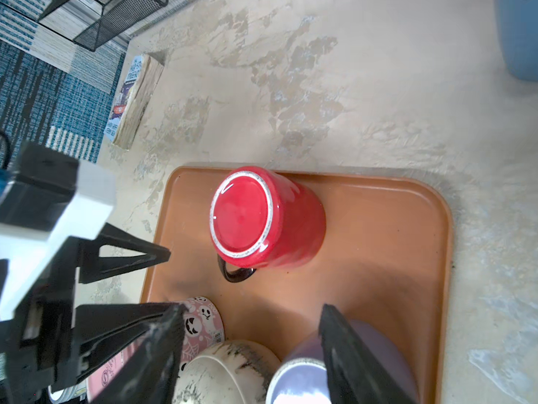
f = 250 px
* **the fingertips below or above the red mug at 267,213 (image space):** below
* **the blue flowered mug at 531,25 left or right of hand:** right
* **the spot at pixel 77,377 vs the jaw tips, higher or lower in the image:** lower
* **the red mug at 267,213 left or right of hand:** right
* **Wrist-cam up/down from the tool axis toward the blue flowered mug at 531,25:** up
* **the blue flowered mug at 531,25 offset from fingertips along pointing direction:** 9 centimetres
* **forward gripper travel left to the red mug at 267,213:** 10 centimetres
